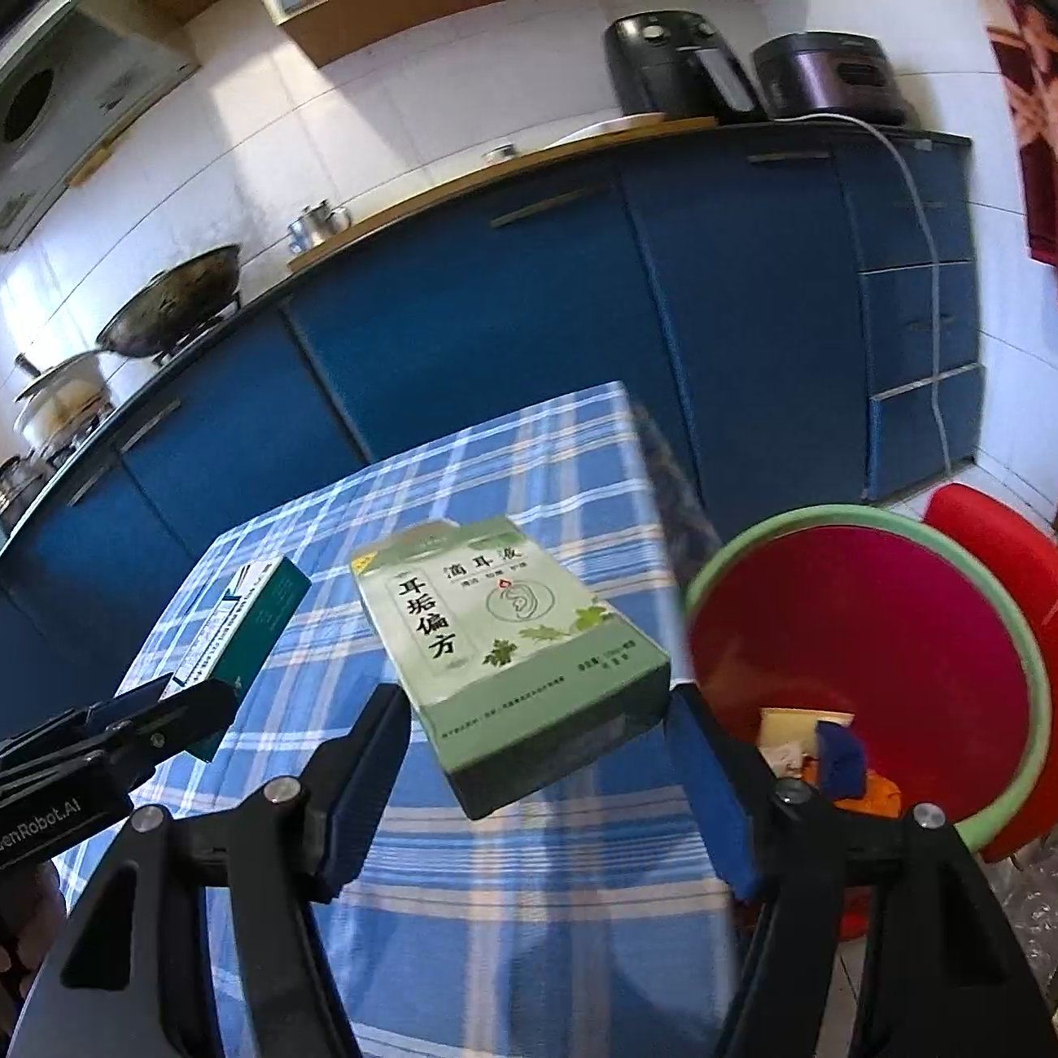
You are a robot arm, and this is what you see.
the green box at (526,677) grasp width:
5.2 cm
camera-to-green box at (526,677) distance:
10.8 cm
